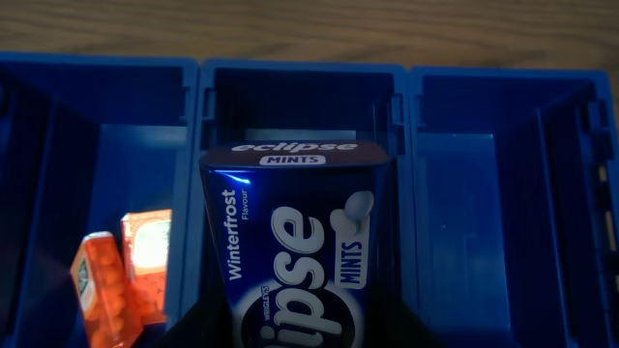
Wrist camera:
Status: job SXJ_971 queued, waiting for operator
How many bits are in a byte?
Eight bits
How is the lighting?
Dim, with dark shadows
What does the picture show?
A dark blue Eclipse mints container is in front of a row of blue bins, with two small orange packs in the left bin.
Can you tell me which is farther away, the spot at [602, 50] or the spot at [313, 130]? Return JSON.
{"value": "spot at [602, 50]"}
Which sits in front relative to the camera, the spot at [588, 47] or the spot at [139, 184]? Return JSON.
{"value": "spot at [139, 184]"}
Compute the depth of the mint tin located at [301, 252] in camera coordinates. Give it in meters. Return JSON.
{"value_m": 0.067}
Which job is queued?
SXJ_971
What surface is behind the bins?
It is a brown surface with a wood grain.
